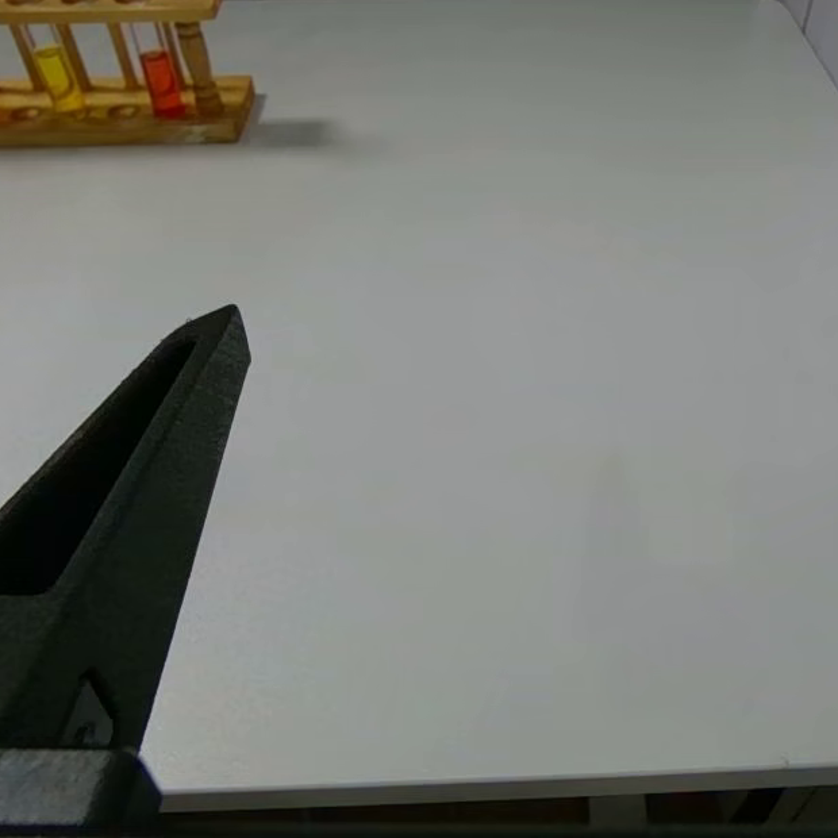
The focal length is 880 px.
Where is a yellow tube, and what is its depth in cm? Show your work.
Pixel: (50, 56)
Edges: (46, 46), (72, 111)
Span in pixels = sqrt((72 - 46)^2 + (111 - 46)^2) = 70 px
Physical span: about 4.0 cm
Distance from the camera = focal length * physical span / span in pixels = 880 * 4.0 / 70 = 50.3 cm
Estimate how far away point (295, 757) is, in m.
0.273
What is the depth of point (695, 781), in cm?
27.2
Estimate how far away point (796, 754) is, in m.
0.274
